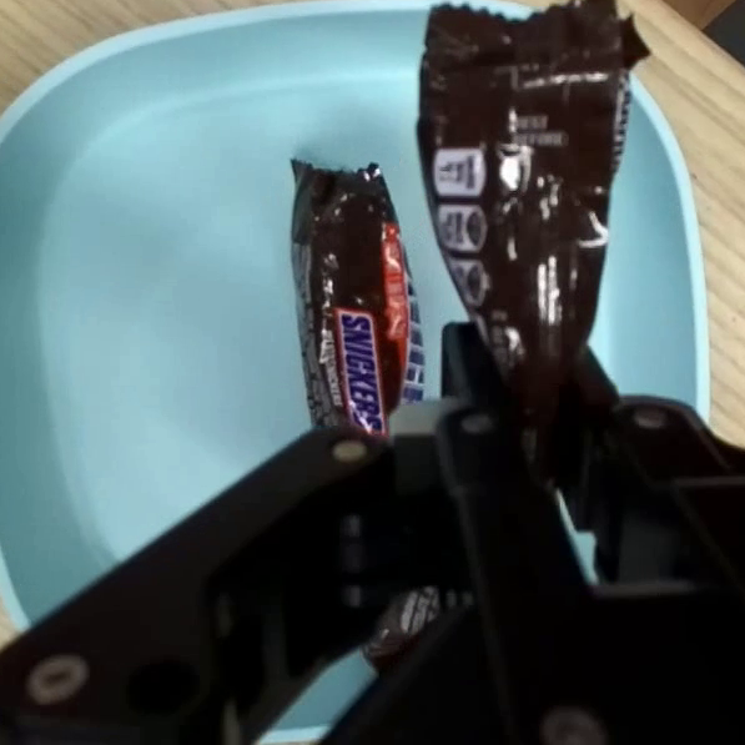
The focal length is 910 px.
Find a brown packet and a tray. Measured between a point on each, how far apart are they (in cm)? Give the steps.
Brown packet: pixel (519, 196), depth ~ 13.6 cm
Tray: pixel (152, 285), depth ~ 24.5 cm
Gap across the image ~ 7.9 cm
Depth gap = 24.5 - 13.6 = 10.9 cm
Total distance = sqrt(gap across the image**2 + depth gap**2) = sqrt(7.9**2 + 10.9**2) = 13.5 cm
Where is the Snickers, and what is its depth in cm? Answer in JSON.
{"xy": [351, 322], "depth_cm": 22.1}
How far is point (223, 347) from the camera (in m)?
0.25
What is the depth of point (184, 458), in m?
0.25
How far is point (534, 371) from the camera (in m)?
0.14
